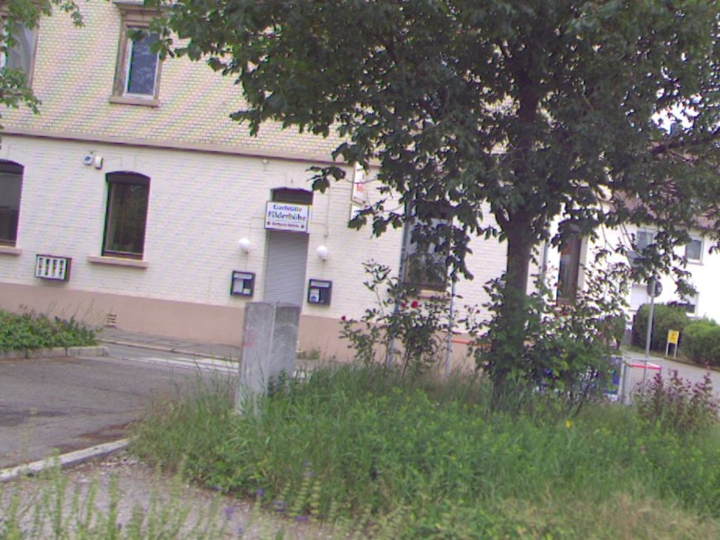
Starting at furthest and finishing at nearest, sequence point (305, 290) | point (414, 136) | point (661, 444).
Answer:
1. point (305, 290)
2. point (414, 136)
3. point (661, 444)

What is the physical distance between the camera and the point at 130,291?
2017 cm

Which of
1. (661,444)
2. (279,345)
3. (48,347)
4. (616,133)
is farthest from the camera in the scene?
(48,347)

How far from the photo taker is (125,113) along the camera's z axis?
20.3 metres

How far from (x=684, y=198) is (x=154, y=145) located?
14629mm

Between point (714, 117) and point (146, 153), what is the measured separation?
15.3 meters

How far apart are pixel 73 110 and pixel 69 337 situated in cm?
908

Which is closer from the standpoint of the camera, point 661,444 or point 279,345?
point 661,444

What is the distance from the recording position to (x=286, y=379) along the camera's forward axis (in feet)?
24.1

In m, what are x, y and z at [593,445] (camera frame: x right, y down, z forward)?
(1.88, 1.37, 6.50)

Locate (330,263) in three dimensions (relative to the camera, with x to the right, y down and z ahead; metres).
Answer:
(-0.58, -0.13, 18.88)

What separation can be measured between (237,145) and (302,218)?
7.29ft

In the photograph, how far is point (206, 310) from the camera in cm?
1955

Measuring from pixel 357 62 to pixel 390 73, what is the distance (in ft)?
3.63

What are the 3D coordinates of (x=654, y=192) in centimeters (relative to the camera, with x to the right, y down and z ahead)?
(334, -87, 911)

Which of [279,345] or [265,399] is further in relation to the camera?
[279,345]

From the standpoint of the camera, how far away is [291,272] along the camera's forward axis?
1933 centimetres

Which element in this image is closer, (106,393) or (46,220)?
(106,393)

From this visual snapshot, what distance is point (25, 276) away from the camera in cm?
2091

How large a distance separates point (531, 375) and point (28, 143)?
1652 centimetres

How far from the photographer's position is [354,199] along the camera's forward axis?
17863 mm

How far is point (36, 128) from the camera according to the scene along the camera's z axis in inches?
823

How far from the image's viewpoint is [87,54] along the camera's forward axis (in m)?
20.7
